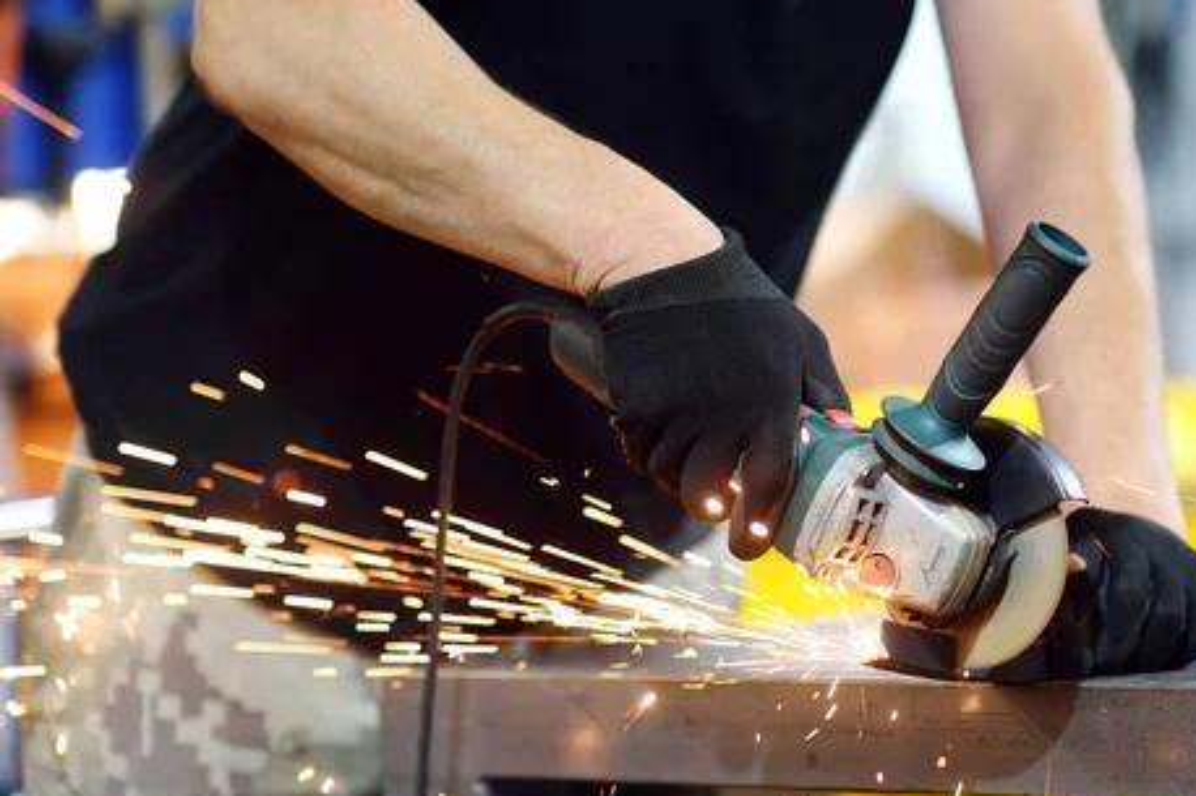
the black glove at 714,384 aperture needed: 0.1 m
depth at the grinder disc: 1.4 m
